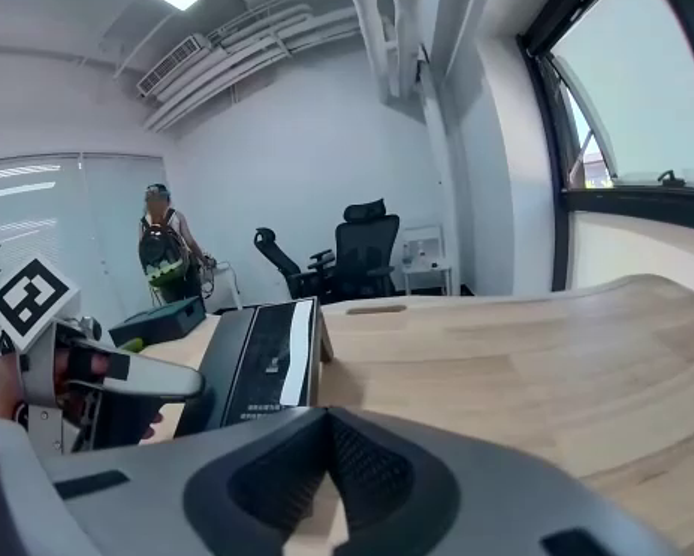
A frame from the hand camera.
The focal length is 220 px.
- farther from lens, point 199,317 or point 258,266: Point 258,266
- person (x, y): 189,242
